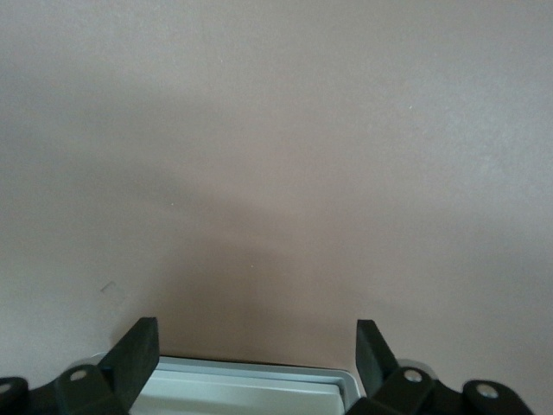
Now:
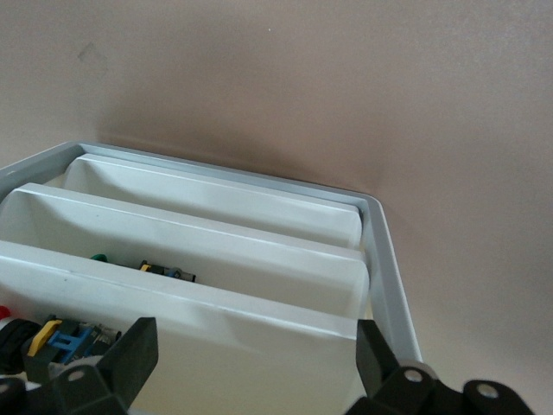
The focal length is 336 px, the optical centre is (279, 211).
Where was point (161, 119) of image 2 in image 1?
[168, 330]
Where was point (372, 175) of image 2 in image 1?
[344, 357]
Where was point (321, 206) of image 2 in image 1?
[308, 390]
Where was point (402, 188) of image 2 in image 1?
hidden
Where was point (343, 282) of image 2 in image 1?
out of view
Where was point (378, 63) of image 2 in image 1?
[334, 282]
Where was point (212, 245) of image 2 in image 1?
out of view
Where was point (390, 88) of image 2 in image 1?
[345, 297]
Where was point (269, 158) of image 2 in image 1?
[260, 351]
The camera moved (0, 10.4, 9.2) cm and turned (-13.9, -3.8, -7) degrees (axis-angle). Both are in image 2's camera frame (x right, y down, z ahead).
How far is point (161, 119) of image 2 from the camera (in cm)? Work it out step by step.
Same point in image 1: (168, 330)
Lens distortion: small
Without the rotation = (168, 330) rotated by (13.9, 3.8, 7) degrees = (189, 231)
Parallax in y = 231 - 119 = 112 px
Pixels from centre = 231 - 211 = 20 px
Depth = (focal length * move down - pixels from centre * move ahead) / parallax = (336 * 10.4 - 20 * 9.2) / 112 = (3494.4 - 184) / 112 = 3310.4 / 112 = 29.6 cm
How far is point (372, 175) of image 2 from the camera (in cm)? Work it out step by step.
Same point in image 1: (344, 357)
Lens distortion: small
Without the rotation = (344, 357) rotated by (13.9, 3.8, 7) degrees = (349, 277)
Parallax in y = 277 - 175 = 102 px
Pixels from centre = 277 - 211 = 66 px
Depth = (focal length * move down - pixels from centre * move ahead) / parallax = (336 * 10.4 - 66 * 9.2) / 102 = (3494.4 - 607.2) / 102 = 2887.2 / 102 = 28.3 cm
